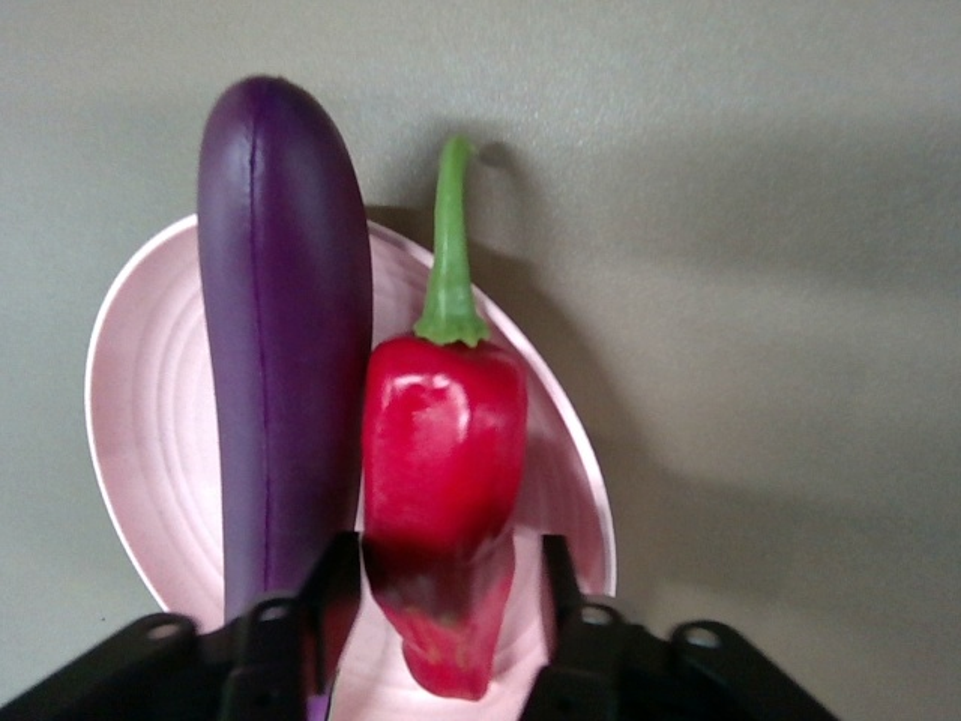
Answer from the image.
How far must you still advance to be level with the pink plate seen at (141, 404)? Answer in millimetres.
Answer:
56 millimetres
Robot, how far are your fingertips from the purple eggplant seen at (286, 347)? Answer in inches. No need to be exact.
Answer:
3 inches
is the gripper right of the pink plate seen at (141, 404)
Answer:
yes
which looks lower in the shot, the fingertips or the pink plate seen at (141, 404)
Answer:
the fingertips
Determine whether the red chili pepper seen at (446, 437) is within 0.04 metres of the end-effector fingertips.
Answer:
no
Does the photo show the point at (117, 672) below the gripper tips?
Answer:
yes
